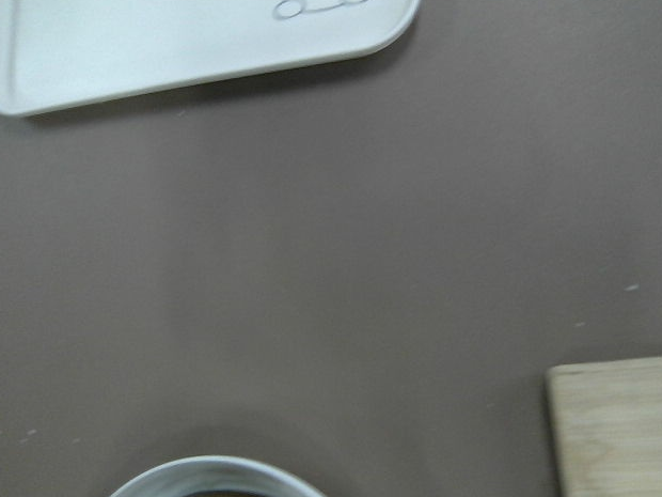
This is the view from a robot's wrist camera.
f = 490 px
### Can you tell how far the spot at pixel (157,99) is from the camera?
about 321 mm

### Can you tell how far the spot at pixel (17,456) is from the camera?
about 323 mm

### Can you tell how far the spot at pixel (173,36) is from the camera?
about 321 mm

